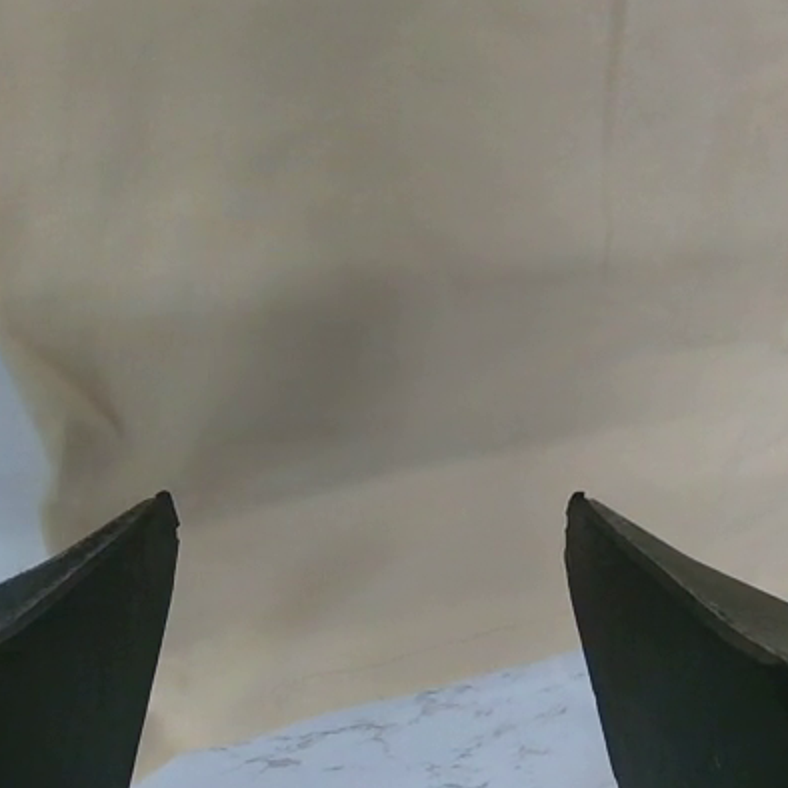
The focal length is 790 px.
[request] How far away is the cloth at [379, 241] from the hand's fingertips?
[reply] 5.2 centimeters
